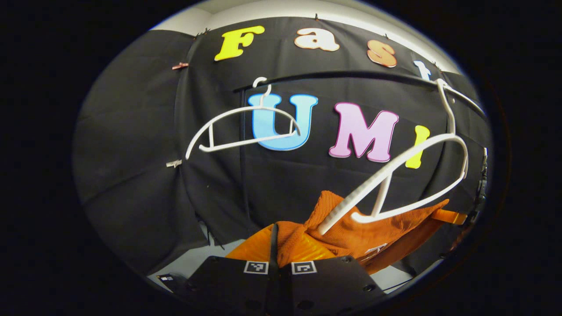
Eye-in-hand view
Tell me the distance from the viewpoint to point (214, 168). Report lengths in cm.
78 centimeters

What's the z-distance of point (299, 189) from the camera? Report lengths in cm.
74 centimeters

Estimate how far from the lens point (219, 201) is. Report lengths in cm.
89 centimeters

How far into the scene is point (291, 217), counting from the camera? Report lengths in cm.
83 centimeters

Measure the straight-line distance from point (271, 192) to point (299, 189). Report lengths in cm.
16 centimeters

